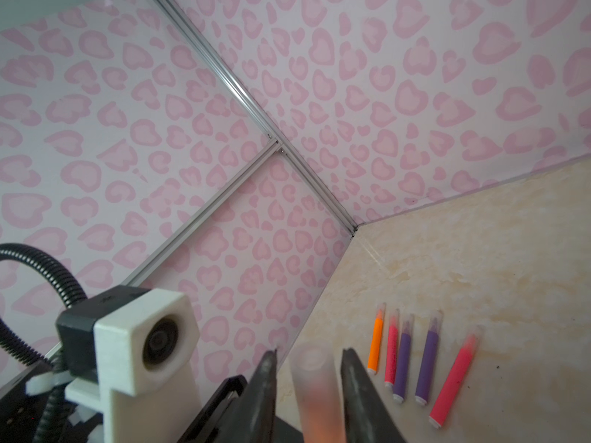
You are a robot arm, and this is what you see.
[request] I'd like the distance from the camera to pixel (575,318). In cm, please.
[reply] About 26.9 cm.
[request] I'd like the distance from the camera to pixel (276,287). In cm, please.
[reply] About 76.3 cm.
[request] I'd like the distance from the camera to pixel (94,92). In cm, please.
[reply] About 63.4 cm.
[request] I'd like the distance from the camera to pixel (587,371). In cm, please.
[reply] About 23.5 cm.
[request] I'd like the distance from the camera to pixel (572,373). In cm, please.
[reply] About 24.2 cm.
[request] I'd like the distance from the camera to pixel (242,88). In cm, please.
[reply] About 80.2 cm.
